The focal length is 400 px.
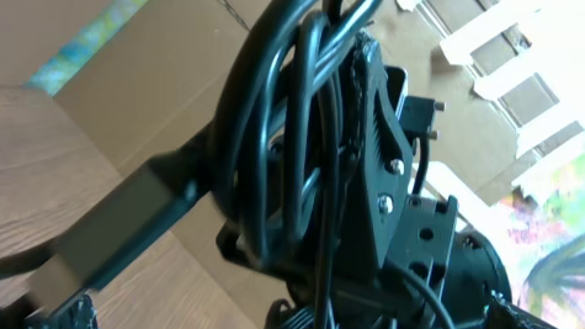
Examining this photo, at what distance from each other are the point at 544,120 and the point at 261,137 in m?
0.925

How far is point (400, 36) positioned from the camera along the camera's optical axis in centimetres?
82.3

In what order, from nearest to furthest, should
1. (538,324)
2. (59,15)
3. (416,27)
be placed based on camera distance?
1. (538,324)
2. (59,15)
3. (416,27)

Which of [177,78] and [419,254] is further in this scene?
[177,78]

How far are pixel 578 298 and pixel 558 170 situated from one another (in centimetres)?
30.7

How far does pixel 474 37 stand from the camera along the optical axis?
0.811m

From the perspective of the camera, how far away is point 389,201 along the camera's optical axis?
0.517 ft

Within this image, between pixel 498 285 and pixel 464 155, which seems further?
pixel 464 155

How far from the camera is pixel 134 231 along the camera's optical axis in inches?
2.72

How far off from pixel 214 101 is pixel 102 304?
452mm

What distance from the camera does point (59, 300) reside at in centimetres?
6.8

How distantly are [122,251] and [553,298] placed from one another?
3.530ft

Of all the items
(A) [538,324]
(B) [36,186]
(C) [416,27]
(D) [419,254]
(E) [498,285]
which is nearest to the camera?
(A) [538,324]

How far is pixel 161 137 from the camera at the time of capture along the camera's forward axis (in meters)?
0.888

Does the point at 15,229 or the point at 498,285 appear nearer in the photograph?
the point at 498,285

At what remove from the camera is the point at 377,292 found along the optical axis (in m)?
0.152

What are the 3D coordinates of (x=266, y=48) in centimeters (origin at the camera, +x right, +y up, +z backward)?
(-0.5, 2.1, -7.2)

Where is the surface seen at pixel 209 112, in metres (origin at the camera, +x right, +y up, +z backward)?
(-0.178, 0.111, -0.871)

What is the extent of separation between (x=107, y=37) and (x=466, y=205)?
853 millimetres

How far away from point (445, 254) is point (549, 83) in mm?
822

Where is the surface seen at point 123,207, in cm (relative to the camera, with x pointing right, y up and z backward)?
(-3.0, -0.8, -7.0)

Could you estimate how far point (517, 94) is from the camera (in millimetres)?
823

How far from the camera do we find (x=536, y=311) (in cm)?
90.2
